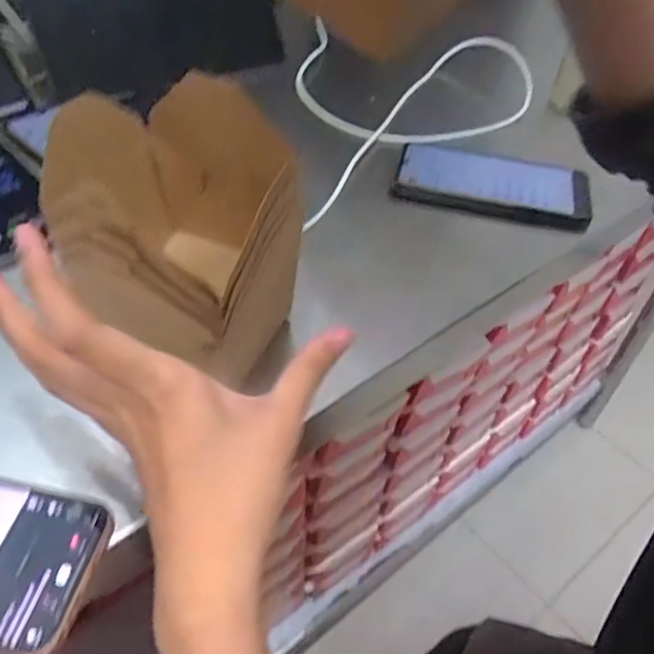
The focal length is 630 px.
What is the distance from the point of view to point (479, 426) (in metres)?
0.924

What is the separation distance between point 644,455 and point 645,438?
5.8 cm

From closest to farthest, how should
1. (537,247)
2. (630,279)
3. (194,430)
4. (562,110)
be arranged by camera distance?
(194,430) → (537,247) → (562,110) → (630,279)

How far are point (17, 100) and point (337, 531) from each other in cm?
61.6

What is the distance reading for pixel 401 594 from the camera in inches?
42.79

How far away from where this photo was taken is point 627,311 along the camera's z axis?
1.080 meters

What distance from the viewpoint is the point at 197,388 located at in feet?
0.867

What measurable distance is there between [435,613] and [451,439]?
0.392 m

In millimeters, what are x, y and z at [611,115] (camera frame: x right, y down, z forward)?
(170, -127, 377)

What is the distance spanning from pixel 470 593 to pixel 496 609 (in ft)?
0.184

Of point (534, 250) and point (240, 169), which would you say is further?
point (534, 250)

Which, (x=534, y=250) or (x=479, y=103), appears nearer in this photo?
(x=534, y=250)

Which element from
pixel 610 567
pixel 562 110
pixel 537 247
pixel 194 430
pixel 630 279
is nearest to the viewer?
pixel 194 430

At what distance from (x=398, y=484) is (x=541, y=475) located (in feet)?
1.720

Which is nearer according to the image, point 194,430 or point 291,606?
point 194,430

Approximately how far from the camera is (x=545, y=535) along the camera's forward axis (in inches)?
46.31

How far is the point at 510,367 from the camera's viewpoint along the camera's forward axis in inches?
34.38

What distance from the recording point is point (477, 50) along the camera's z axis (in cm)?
72.1

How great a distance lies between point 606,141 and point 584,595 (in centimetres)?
97.5

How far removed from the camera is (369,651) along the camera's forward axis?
40.58 inches

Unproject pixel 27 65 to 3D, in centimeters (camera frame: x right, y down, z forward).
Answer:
(-28.6, -25.0, 60.2)

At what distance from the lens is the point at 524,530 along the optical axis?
1.178 m

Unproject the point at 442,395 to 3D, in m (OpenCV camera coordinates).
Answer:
(0.137, 0.082, 0.749)
